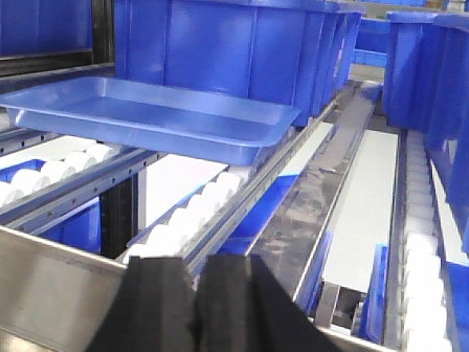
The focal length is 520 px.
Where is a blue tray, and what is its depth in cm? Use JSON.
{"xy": [150, 115], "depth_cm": 69.8}
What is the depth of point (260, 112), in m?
0.692
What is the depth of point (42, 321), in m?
0.317
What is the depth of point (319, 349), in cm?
7.8
